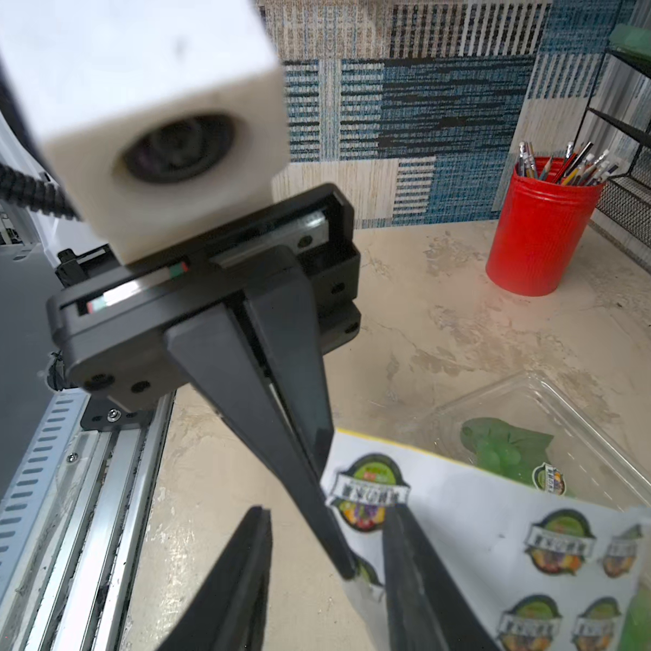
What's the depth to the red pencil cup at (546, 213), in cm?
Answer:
47 cm
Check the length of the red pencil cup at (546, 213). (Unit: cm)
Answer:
15 cm
